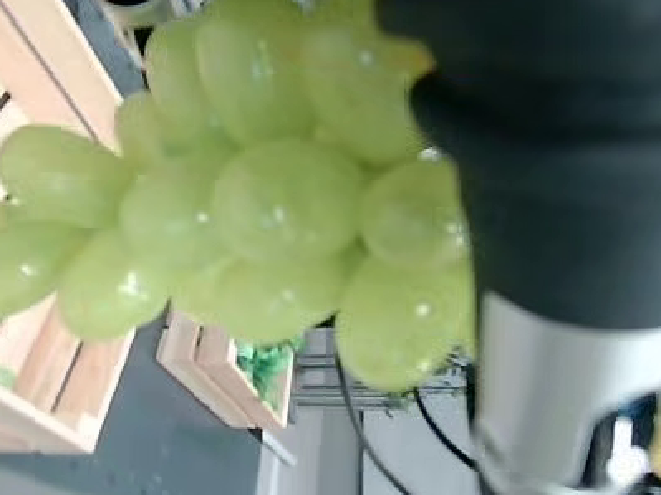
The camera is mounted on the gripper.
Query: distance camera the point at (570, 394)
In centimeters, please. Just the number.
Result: 6.8
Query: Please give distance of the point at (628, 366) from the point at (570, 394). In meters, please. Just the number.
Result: 0.008
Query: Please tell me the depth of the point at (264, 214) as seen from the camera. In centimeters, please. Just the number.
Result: 8.6
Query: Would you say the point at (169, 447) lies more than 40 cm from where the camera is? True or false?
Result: true
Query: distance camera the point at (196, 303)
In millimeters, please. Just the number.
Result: 102
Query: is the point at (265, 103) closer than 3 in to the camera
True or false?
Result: false
